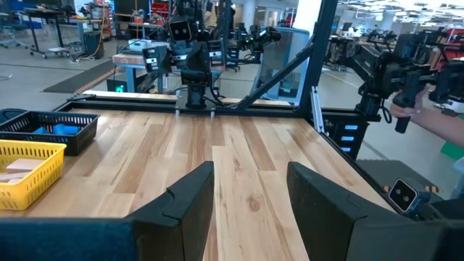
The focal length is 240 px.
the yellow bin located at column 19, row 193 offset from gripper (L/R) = 30.8 cm left.
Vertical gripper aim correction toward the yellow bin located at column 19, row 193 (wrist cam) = Down.
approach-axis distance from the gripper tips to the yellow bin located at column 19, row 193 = 17.7 cm.
